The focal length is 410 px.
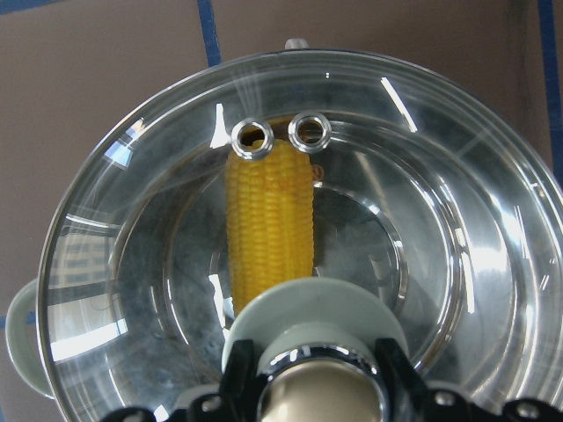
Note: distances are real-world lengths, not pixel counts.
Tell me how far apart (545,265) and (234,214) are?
0.154m

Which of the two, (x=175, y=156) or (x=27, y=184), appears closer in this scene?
(x=175, y=156)

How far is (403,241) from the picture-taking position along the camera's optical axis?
0.892 ft

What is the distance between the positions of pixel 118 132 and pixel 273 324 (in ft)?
0.352

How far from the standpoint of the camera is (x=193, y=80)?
7.03 inches

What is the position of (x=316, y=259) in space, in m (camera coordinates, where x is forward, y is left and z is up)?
(0.284, -0.021, -0.036)

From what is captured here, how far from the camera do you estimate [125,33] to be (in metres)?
0.294

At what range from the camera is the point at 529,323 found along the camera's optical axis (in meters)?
0.198

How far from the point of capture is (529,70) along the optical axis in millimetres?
293

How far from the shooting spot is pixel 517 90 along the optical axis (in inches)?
11.60

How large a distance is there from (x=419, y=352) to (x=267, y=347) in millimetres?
162

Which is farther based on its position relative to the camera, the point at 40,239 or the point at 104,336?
the point at 40,239

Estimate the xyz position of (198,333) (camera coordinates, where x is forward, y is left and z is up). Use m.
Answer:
(0.261, 0.057, -0.081)

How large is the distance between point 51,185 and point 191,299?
0.490ft

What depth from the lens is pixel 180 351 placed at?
24.8 centimetres

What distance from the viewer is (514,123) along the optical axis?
0.298 metres

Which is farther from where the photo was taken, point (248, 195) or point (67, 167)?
point (67, 167)
